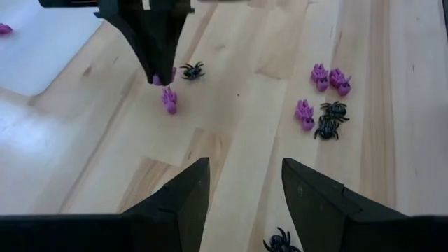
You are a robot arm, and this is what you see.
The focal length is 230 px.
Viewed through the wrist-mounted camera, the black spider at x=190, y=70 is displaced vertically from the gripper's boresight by 26mm up.
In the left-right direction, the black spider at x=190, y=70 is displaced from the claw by 56mm left.
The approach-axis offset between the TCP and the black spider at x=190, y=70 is 200mm.
